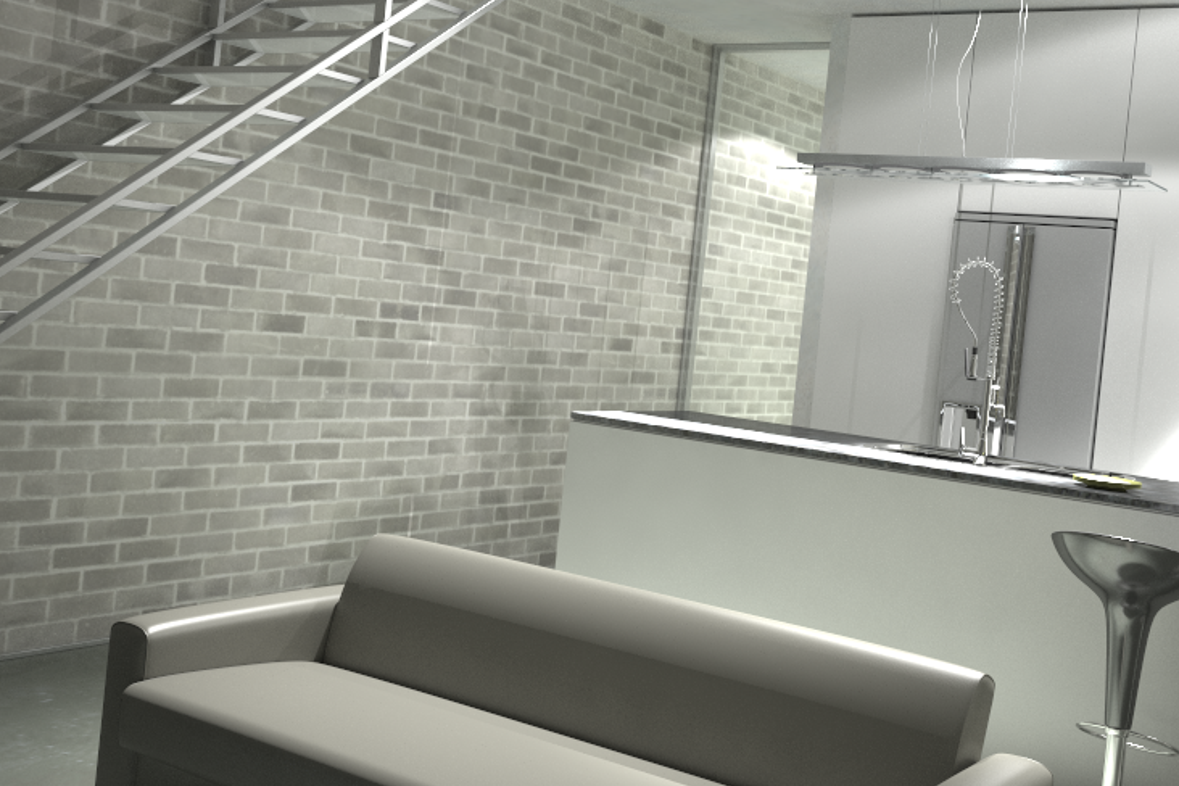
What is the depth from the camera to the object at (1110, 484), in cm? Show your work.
Opposite edges: (1074, 482), (1140, 485)
True size parallel to the image plane ≈ 21.8 cm
Size in pixels = √((1140 - 1074)² + (485 - 482)²) = 66 px
Focal length ≈ 1430 px
Depth = focal length · true size / size in pixels = 1430 · 21.8 / 66 = 472.3 cm
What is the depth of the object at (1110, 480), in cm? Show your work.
Opposite edges: (1072, 477), (1140, 483)
True size parallel to the image plane ≈ 22.5 cm
Size in pixels = √((1140 - 1072)² + (483 - 477)²) = 68 px
Depth = focal length · true size / size in pixels = 1430 · 22.5 / 68 = 473.2 cm
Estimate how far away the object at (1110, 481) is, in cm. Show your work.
Opposite edges: (1073, 479), (1140, 486)
True size parallel to the image plane ≈ 22.2 cm
Size in pixels = √((1140 - 1073)² + (486 - 479)²) = 67 px
Depth = focal length · true size / size in pixels = 1430 · 22.2 / 67 = 473.8 cm
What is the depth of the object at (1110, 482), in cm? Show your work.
Opposite edges: (1073, 479), (1140, 484)
True size parallel to the image plane ≈ 22.2 cm
Size in pixels = √((1140 - 1073)² + (484 - 479)²) = 67 px
Depth = focal length · true size / size in pixels = 1430 · 22.2 / 67 = 473.8 cm
